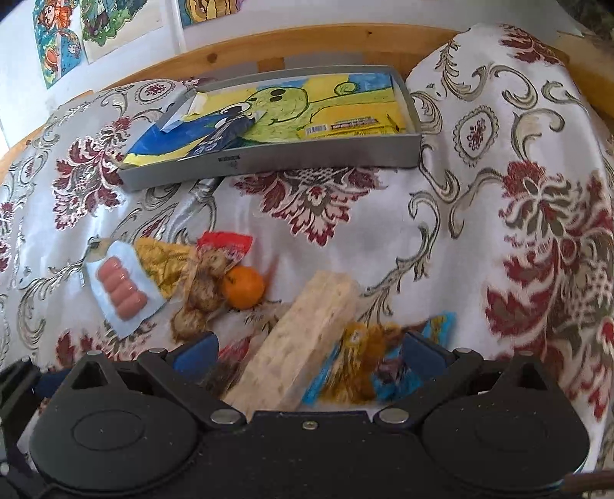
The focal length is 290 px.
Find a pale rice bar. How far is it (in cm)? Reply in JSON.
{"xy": [303, 338], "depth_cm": 17.1}
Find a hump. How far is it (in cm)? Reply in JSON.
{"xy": [498, 153], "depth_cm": 18.5}
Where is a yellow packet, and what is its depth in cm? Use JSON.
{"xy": [353, 128], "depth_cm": 27.8}
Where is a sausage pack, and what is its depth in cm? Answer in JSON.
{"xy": [120, 289], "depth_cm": 23.4}
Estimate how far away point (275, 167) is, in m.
0.272
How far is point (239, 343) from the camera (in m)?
0.191
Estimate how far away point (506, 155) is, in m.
0.178
